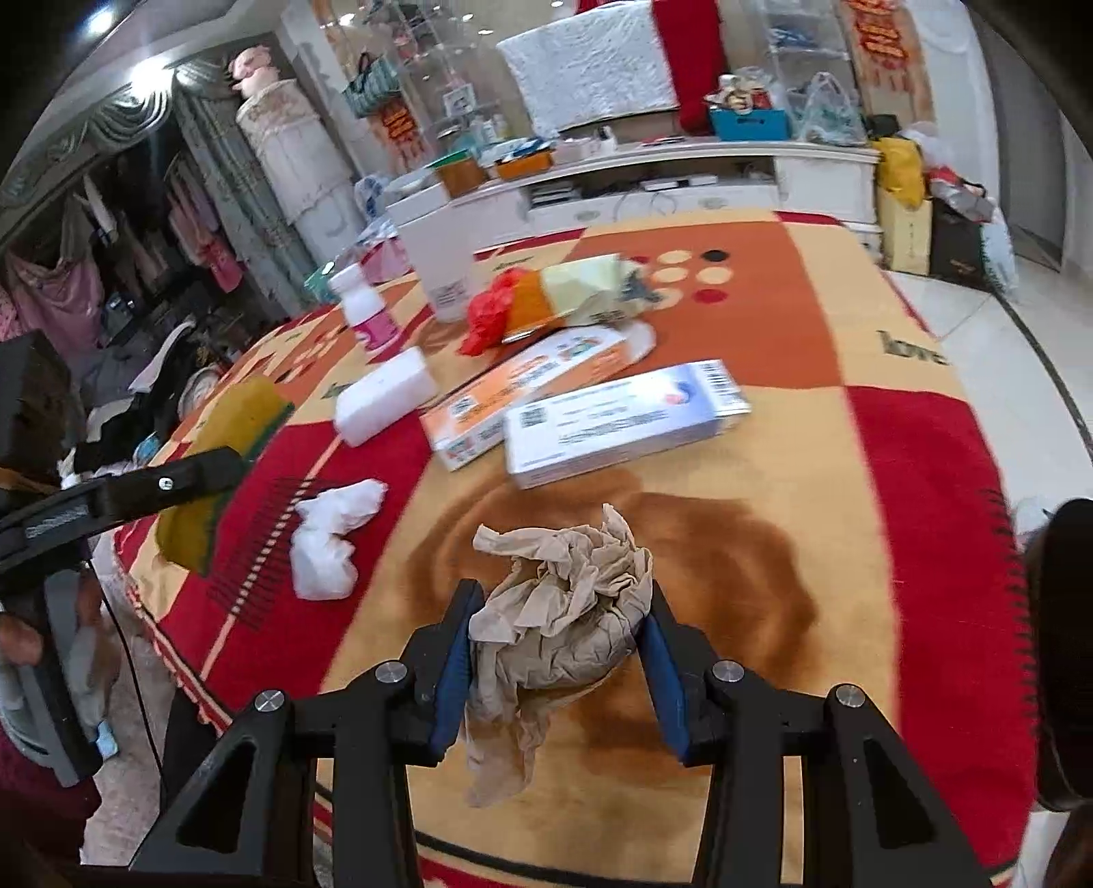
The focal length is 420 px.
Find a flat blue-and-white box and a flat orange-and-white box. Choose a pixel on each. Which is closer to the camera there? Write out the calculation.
Flat blue-and-white box: pixel (626, 424), depth ≈ 21.0 cm
Flat orange-and-white box: pixel (526, 389), depth ≈ 24.9 cm
Comparison: 21.0 < 24.9
Answer: flat blue-and-white box
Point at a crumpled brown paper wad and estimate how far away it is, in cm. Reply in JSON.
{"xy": [563, 615], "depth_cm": 9.3}
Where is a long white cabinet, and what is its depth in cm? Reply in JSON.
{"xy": [718, 184], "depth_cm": 126.0}
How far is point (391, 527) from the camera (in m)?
0.24
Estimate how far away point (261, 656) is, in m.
0.21
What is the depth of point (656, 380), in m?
0.22
